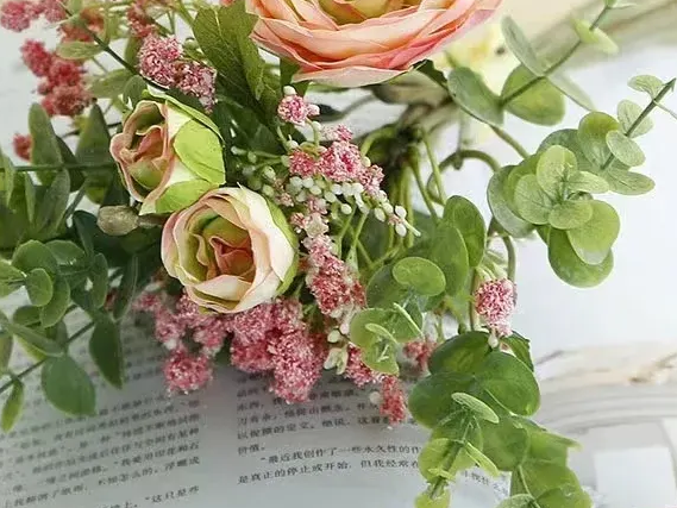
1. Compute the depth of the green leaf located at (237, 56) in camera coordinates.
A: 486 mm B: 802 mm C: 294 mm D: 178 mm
A
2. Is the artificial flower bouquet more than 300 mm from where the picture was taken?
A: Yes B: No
A
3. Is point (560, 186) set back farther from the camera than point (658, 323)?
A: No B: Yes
A
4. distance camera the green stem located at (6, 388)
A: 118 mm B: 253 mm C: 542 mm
C
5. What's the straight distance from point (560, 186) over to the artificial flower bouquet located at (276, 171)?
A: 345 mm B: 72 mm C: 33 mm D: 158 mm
B
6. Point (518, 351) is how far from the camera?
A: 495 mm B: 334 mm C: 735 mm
A
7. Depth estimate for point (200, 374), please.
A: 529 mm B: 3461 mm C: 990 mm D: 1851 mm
A
